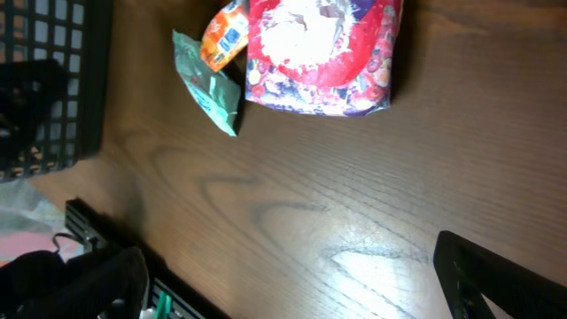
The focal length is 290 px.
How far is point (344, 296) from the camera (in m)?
0.292
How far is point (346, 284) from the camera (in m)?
0.289
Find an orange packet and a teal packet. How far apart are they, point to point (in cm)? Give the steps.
Orange packet: pixel (225, 36), depth ~ 28.5 cm
Teal packet: pixel (215, 92), depth ~ 29.4 cm
Difference in the image plane ~ 5.5 cm
Depth difference = 29.4 - 28.5 = 0.9 cm
Total distance = sqrt(difference in the image plane**2 + depth difference**2) = sqrt(5.5**2 + 0.9**2) = 5.6 cm
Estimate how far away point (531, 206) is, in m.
0.205
